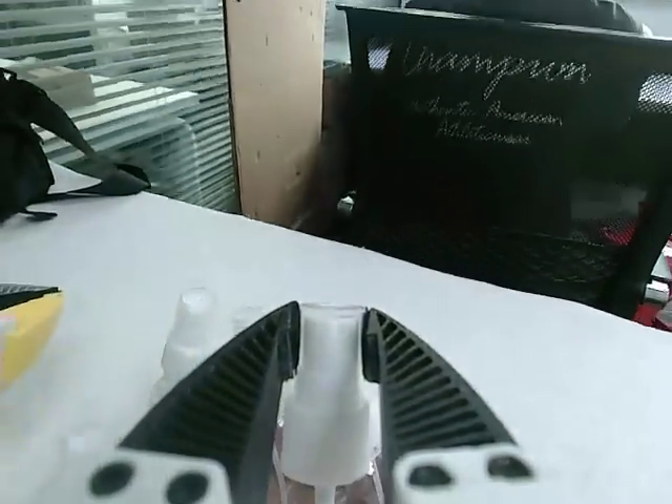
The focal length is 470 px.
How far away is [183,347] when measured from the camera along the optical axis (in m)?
0.225

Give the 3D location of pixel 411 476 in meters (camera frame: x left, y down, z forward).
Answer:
(-0.010, 0.036, 0.076)

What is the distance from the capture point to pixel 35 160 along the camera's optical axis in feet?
1.953

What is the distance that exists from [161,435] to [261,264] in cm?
46.8

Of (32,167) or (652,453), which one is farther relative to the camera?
(32,167)

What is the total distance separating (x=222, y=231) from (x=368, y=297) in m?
0.224

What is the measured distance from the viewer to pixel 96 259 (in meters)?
0.537

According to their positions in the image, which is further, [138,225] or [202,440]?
[138,225]

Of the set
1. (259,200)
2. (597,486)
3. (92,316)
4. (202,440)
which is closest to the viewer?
(202,440)

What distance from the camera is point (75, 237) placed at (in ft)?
1.879

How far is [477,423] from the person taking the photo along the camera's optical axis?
0.289 ft

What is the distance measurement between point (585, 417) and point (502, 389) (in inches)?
2.54

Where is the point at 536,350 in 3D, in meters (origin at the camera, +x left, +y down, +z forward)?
(-0.177, 0.091, 0.445)

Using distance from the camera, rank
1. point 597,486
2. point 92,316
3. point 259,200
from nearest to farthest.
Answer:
point 597,486 < point 92,316 < point 259,200

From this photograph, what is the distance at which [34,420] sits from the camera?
13.70 inches

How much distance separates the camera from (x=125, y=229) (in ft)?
1.965

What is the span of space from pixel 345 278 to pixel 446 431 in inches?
17.46

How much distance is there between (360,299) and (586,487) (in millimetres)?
254

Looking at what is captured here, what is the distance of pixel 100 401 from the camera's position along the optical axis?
0.368 metres

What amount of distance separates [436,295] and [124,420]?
316 mm

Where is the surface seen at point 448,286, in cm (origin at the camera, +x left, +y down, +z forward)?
(-11.4, 3.7, 52.7)

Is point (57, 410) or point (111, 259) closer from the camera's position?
point (57, 410)

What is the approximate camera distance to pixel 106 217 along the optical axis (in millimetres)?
621
